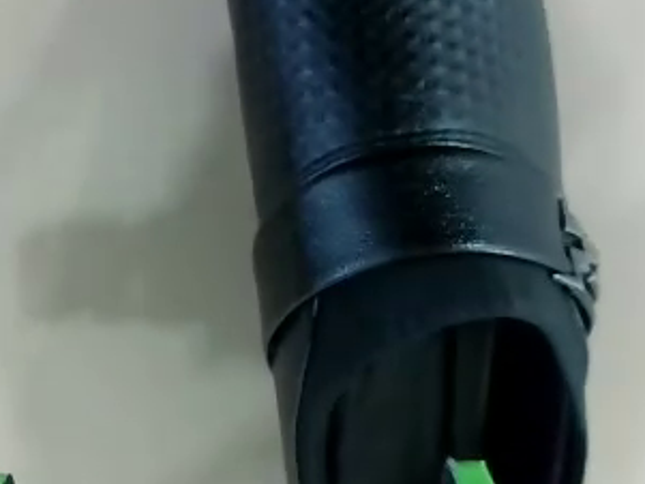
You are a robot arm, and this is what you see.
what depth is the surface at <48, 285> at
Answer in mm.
222

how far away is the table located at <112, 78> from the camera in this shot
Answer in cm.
20.9

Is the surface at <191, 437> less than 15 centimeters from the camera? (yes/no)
No.

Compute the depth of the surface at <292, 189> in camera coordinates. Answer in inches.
6.5

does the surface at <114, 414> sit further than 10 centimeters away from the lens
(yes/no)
Yes.

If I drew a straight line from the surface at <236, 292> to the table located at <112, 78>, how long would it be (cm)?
7.3

